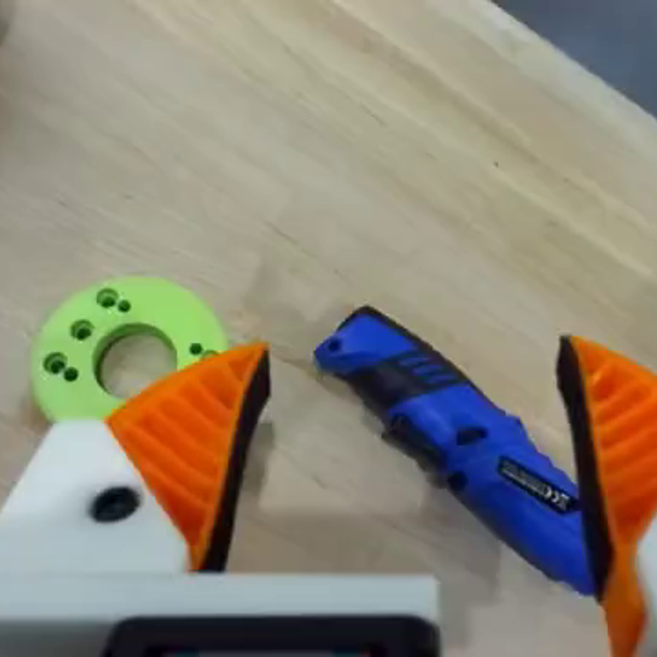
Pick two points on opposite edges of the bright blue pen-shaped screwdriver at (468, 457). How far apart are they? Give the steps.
Physical size: about 4.9 cm
Edges: (445, 483), (508, 414)
Size in pixels = sqrt((508 - 445)^2 + (483 - 414)^2) = 93 px
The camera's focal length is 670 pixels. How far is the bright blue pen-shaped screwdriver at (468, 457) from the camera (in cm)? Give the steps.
Distance from the camera = focal length * physical size / size in pixels = 670 * 4.9 / 93 = 35.3 cm
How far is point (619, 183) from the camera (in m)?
0.477
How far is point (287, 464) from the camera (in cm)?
34.8
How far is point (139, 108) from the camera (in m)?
0.379
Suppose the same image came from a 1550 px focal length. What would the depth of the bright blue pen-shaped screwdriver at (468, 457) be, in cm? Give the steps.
Distance from the camera = focal length * physical size / size in pixels = 1550 * 4.9 / 93 = 81.7 cm
